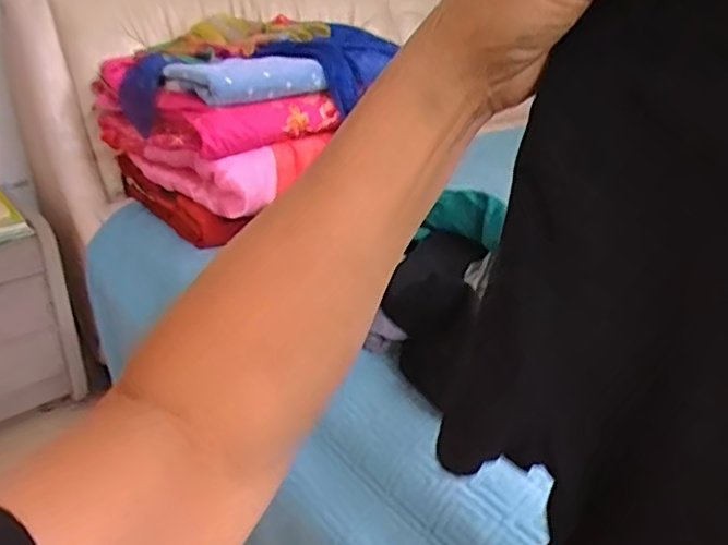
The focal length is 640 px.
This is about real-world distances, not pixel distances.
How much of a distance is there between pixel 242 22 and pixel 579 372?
1354mm

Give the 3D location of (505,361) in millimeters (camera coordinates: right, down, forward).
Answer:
(72, 45, 324)

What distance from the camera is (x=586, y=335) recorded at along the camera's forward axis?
12.42 inches

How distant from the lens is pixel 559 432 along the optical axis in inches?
13.04

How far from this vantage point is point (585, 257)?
30.2 centimetres

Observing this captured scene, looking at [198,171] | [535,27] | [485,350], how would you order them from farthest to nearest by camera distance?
[198,171]
[485,350]
[535,27]

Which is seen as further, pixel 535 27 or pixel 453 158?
pixel 453 158

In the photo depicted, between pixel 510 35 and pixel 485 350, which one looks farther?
pixel 485 350

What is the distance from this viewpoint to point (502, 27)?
0.858 ft

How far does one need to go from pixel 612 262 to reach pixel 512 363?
7.0cm

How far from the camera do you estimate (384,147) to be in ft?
0.935

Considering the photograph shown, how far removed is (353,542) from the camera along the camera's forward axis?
0.688 m

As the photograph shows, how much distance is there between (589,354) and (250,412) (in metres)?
0.170

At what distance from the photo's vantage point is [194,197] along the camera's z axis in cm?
117.3

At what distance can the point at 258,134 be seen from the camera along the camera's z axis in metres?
1.126

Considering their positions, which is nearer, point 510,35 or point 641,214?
point 510,35

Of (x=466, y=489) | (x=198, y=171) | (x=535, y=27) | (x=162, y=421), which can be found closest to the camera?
(x=535, y=27)

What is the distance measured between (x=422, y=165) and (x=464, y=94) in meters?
0.036

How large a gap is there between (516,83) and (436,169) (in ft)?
0.172

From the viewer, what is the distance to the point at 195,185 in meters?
1.143

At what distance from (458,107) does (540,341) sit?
12.1 centimetres

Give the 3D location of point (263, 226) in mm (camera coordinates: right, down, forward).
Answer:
(-48, -22, 302)

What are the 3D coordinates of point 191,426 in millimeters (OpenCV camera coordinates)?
(-79, 71, 294)
